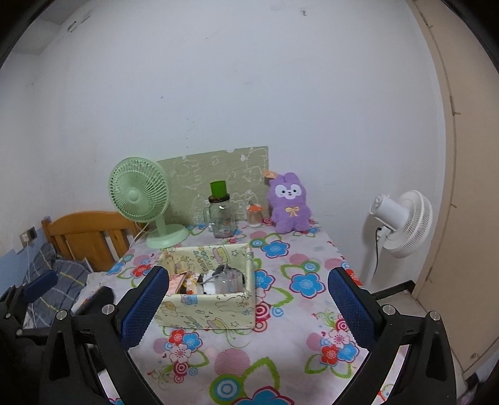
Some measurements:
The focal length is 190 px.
Prompt: If a line-scan sensor read this frame column by column starting from the left edge, which would it capture first, the pink tissue pack or the purple plush rabbit?
Response: the pink tissue pack

Prompt: If the image is read out row by row starting from the top, is the green desk fan at pixel <143, 202> reached before the pink tissue pack?
Response: yes

Prompt: In a NumPy image array indexed as img[row, col] with row 0 at the top, is the row index of the green desk fan at pixel <143, 202> smaller than that of the pink tissue pack?
Response: yes

Prompt: Which side of the green desk fan at pixel <143, 202>, right or left from the camera's view, is nearer to the purple plush rabbit for a hand to reach in?
Response: right

Prompt: Suppose you trimmed away the right half of the picture. Would most of the white floor fan at pixel <402, 223> remain?
Response: no

Prompt: Which side of the frame should the arm head for if it wants to touch the white floor fan at pixel <402, 223>: right or left?
Response: right

